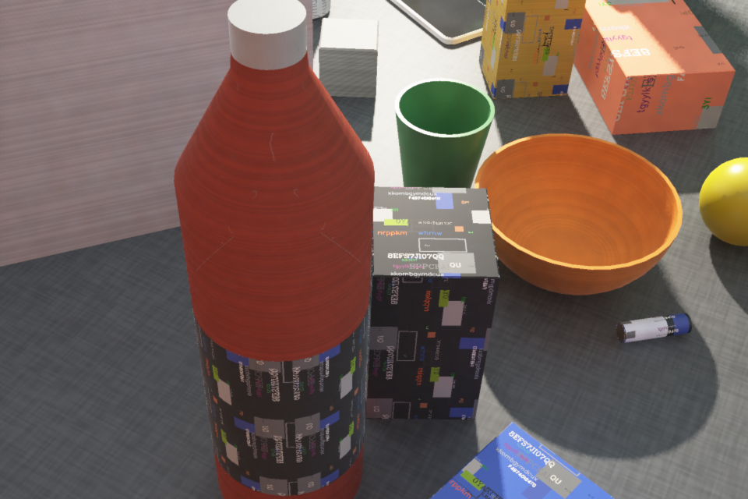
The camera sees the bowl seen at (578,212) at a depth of 0.75m.
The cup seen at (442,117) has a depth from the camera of 0.76m.
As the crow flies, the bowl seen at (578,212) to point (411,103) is 0.16m.
